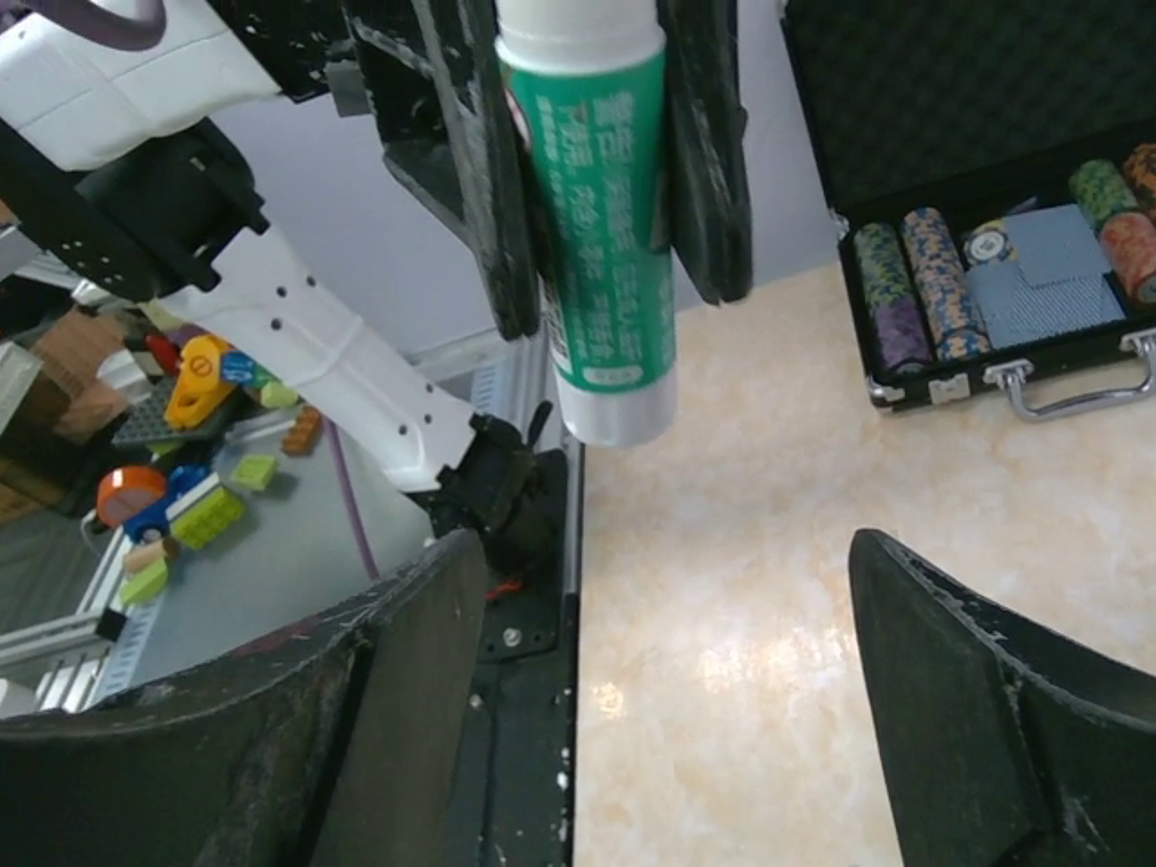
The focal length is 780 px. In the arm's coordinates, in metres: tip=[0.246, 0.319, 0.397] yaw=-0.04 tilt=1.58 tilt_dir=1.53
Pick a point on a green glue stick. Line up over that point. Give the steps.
Green glue stick: pixel (578, 46)
Spot straight below the gripper: (667, 546)
Error right in the picture ≈ 0.019 m, ignoring height (the point only appears left of the landing spot because of the viewpoint)
Error up in the picture ≈ 0.005 m
Picture right, in the arm's axes = (cos(yaw), sin(yaw)) = (cos(-0.04), sin(-0.04)) = (0.999, -0.040)
Picture up, in the arm's axes = (-sin(yaw), cos(yaw)) = (0.040, 0.999)
Move = error right × picture right + error up × picture up = 0.019 × (0.999, -0.040) + 0.005 × (0.040, 0.999) = (0.019, 0.004) m
Target = tip + move = (0.246, 0.319) + (0.019, 0.004) = (0.265, 0.323) m
Length of the move = √(0.019² + 0.004²) = 0.019 m
Lined up to begin with (within 0.02 m)? 0.019 < 0.02, so yes
